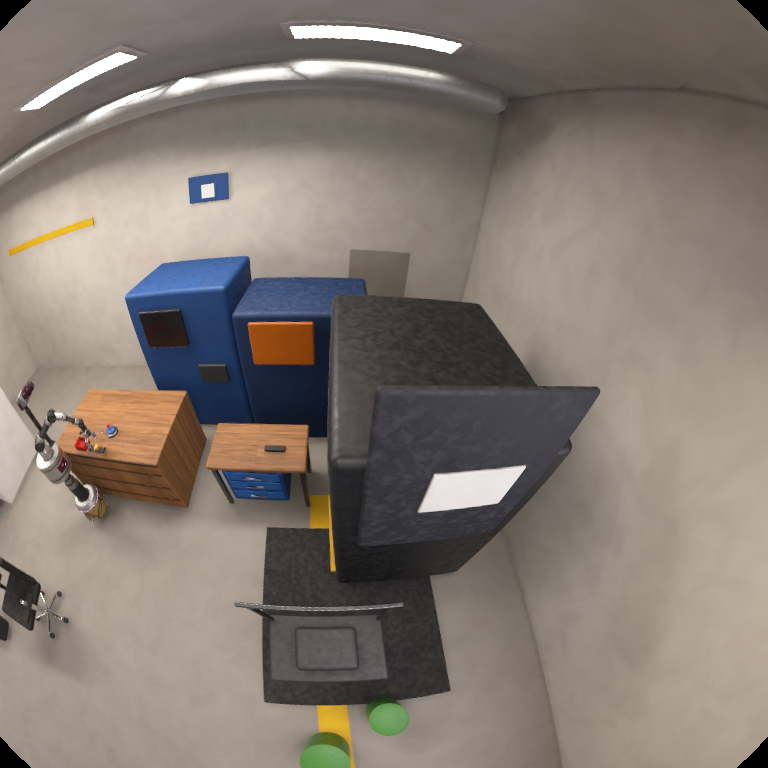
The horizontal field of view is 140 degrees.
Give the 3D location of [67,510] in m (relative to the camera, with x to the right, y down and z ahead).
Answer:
(-3.976, 1.589, 2.266)

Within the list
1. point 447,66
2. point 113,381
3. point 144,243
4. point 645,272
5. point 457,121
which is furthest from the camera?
point 113,381

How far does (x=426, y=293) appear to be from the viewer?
430.4 centimetres

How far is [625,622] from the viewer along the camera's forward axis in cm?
122.8

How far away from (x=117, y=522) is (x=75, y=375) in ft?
12.14

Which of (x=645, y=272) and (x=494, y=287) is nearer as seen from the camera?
(x=645, y=272)

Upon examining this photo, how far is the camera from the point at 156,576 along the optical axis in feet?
7.05

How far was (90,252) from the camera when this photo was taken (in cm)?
294.2

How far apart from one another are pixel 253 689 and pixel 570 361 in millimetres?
3849

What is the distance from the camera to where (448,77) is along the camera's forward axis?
5.227 ft

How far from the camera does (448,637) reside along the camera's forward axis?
2.18 metres

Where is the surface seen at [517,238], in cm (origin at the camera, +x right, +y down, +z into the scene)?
(140.3, -152.9, 285.7)

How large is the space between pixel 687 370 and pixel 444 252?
3.35 m

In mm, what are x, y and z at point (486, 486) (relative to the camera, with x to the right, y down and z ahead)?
(474, 474, 1351)

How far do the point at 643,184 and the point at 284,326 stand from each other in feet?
10.01

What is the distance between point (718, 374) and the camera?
93.9 centimetres

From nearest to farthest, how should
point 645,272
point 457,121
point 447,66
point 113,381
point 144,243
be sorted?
point 645,272, point 447,66, point 457,121, point 144,243, point 113,381

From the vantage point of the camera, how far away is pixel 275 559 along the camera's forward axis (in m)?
2.59

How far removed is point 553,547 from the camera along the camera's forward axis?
2212 millimetres

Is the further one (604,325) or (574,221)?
(574,221)

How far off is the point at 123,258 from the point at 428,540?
5.10 m

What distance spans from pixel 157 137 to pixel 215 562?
4.90 m

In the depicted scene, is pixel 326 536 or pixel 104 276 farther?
pixel 104 276
